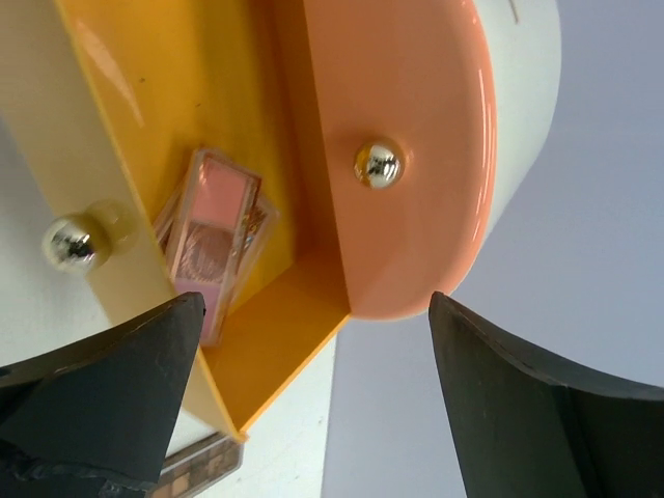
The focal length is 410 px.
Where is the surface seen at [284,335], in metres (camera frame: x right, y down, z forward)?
(-0.029, 0.049, 0.249)

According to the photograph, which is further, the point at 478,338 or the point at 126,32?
the point at 126,32

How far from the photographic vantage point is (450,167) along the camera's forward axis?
0.553 feet

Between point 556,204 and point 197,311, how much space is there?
388 mm

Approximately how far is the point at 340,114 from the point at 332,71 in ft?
0.061

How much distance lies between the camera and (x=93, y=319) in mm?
298

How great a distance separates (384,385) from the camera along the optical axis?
559mm

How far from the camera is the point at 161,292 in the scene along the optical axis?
15.2cm

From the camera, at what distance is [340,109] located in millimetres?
182

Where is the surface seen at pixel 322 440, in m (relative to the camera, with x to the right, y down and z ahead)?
(-0.016, 0.284, 0.620)

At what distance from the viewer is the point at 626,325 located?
389 mm

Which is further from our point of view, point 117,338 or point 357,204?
point 357,204

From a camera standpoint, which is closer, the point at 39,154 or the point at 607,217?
the point at 39,154

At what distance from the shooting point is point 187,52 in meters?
0.210

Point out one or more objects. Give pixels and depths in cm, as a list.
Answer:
- pink eyeshadow palette (213, 239): 22.4 cm

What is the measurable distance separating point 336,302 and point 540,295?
0.272m

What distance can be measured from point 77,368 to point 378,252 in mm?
157

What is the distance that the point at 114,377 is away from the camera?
0.088m
